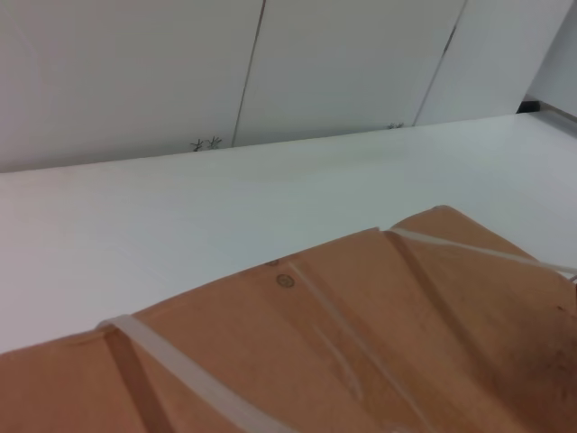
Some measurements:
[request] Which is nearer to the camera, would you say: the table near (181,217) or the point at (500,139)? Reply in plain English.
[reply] The table near (181,217).
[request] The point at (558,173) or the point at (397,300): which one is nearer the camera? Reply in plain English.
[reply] That's the point at (397,300).
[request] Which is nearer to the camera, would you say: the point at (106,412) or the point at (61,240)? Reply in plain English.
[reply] The point at (106,412) sits closer.
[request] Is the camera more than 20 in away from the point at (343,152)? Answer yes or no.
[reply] Yes.
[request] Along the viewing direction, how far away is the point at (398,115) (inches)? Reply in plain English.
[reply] Approximately 37.1 in.
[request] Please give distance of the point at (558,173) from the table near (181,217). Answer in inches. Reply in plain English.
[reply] Estimated: 26.2 in.
